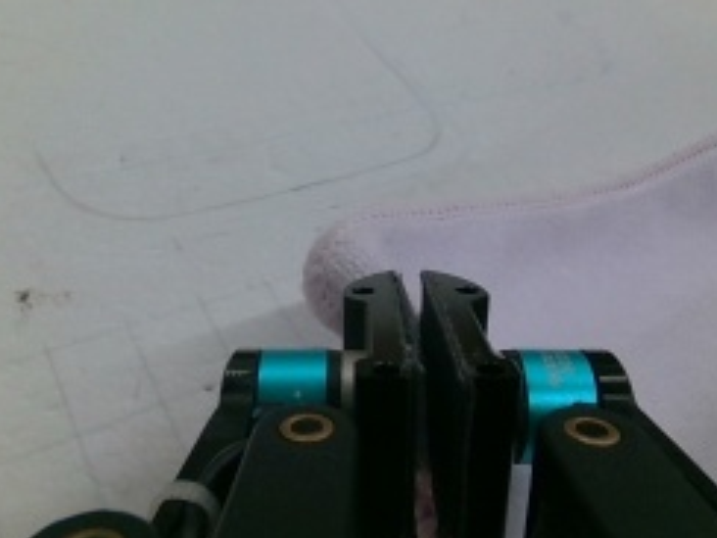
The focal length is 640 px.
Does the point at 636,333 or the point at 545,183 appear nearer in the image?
the point at 636,333

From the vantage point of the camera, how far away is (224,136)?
0.718 feet

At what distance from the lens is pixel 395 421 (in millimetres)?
79

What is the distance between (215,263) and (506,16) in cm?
23.4

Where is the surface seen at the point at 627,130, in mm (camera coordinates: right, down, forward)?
(120, -61, 289)

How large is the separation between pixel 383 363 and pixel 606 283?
12.4 cm

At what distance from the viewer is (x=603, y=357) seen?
82mm

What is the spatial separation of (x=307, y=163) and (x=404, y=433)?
15.4cm

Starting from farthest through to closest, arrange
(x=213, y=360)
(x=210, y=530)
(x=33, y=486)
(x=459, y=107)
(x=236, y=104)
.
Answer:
(x=459, y=107) > (x=236, y=104) > (x=213, y=360) > (x=33, y=486) > (x=210, y=530)

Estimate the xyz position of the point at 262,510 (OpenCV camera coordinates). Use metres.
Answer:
(-0.009, 0.022, 0.056)

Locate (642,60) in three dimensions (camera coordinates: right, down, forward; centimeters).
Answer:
(14.9, -11.0, 34.2)

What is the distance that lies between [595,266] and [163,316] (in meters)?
0.121

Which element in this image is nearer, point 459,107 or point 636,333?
point 636,333

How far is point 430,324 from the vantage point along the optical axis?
0.093 metres

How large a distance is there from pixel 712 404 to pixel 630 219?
59 millimetres

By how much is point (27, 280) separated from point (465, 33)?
9.22 inches

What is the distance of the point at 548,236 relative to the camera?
18.1 centimetres

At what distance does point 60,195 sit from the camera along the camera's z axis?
184 mm

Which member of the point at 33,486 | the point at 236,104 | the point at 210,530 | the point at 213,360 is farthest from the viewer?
the point at 236,104

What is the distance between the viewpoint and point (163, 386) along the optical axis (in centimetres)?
15.2

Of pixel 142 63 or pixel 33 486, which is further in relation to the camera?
pixel 142 63

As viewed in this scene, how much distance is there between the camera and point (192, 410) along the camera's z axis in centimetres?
15.0

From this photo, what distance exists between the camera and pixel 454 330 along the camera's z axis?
8.6cm
